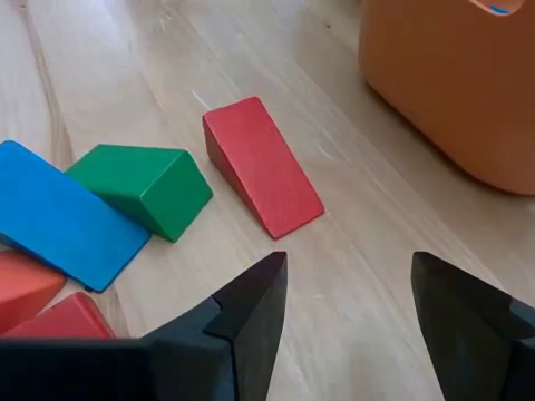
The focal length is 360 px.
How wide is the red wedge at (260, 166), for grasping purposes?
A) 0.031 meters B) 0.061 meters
A
